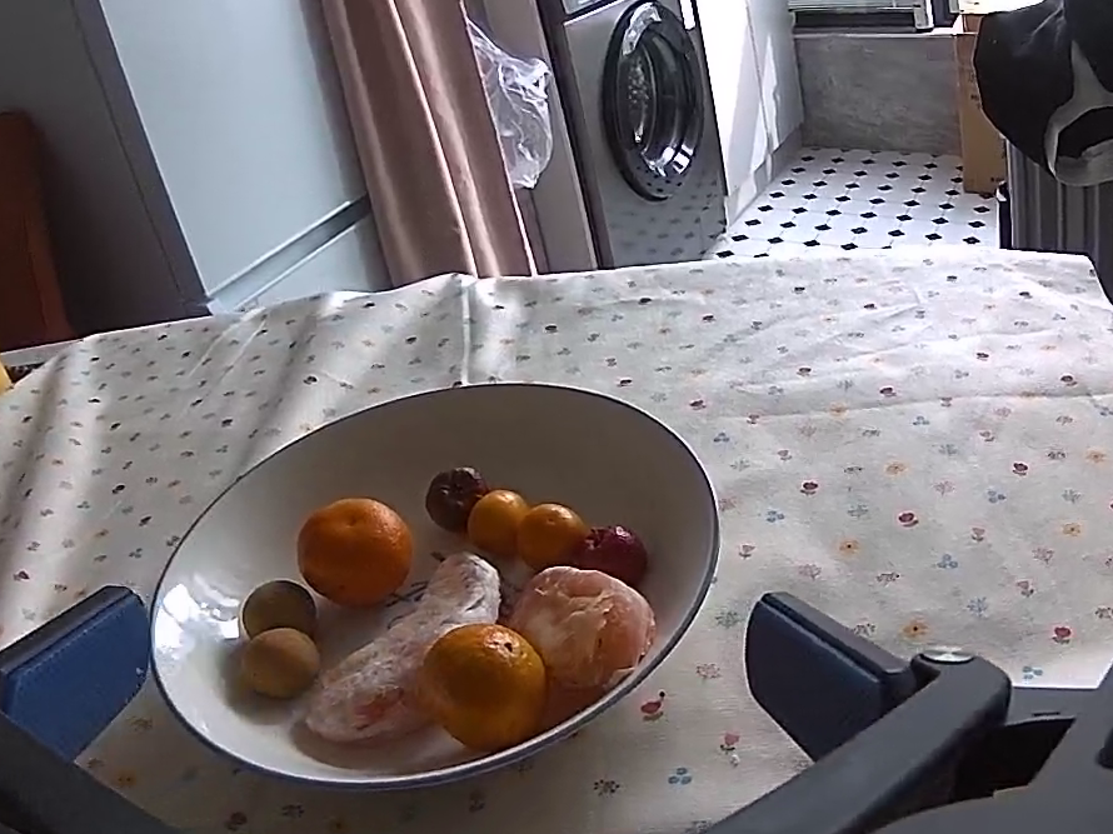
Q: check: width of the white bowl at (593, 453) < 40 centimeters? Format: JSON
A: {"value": true}
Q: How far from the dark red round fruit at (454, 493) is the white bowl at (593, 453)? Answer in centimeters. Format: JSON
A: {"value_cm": 5.8}
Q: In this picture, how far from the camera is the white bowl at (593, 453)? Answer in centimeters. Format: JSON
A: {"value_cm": 37.2}
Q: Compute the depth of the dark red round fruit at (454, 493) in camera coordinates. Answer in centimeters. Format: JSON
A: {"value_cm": 37.5}
